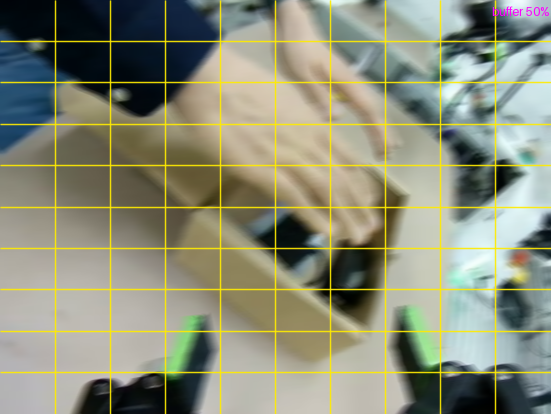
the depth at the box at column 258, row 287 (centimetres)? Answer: 29.3 centimeters or so.
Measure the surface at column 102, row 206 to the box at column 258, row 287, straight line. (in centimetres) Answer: My estimate is 18.5 centimeters.
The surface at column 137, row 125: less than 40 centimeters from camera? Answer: yes
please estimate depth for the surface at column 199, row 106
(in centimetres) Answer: About 21.5 centimeters.
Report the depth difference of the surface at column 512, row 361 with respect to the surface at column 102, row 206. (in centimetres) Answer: About 35.6 centimeters further away.
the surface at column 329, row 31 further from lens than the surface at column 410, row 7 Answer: yes
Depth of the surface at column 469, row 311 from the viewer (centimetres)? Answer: I'd say 70.3 centimeters.
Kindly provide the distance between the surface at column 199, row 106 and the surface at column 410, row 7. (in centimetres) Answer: Best guess: 286.3 centimeters.
